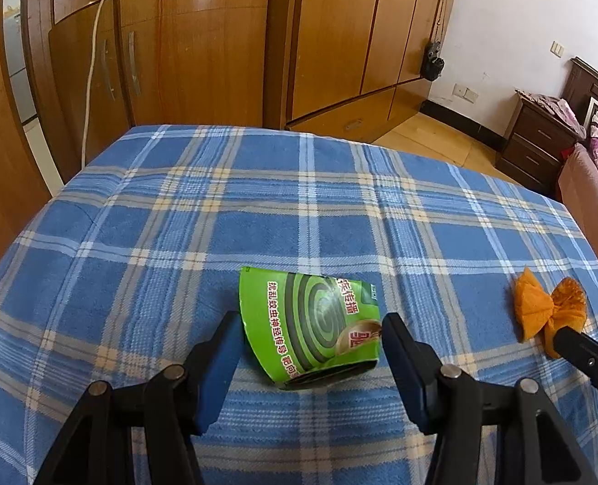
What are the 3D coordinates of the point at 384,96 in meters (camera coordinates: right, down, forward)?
(0.385, -0.672, 1.125)

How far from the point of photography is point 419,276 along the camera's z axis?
16.0 centimetres

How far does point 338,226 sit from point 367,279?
4.3cm

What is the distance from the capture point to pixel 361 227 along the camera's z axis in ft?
0.599

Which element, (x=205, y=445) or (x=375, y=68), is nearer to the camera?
(x=205, y=445)

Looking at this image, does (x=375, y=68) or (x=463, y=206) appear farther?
(x=375, y=68)

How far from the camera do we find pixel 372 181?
21.8 cm

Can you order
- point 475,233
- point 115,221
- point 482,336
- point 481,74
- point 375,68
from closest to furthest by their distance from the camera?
point 482,336, point 115,221, point 475,233, point 375,68, point 481,74

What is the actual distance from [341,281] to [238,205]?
0.317 ft

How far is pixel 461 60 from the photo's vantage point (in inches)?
54.92

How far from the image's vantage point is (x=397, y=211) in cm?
19.7

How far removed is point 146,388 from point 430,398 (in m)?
0.082

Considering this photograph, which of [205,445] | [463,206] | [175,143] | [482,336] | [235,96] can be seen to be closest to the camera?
[205,445]

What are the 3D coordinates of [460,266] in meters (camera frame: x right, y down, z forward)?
(0.109, 0.016, 0.167)

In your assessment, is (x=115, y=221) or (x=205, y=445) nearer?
(x=205, y=445)

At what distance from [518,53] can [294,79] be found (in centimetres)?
170.3

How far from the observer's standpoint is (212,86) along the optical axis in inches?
21.63

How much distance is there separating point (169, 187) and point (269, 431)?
0.582 feet

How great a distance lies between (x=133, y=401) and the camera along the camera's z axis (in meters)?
0.064

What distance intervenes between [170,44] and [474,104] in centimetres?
195.8

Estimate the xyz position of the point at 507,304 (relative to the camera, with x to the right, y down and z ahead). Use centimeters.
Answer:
(14.0, 4.2, 14.8)

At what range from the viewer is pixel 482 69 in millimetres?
1332

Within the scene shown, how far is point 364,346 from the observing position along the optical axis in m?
0.111
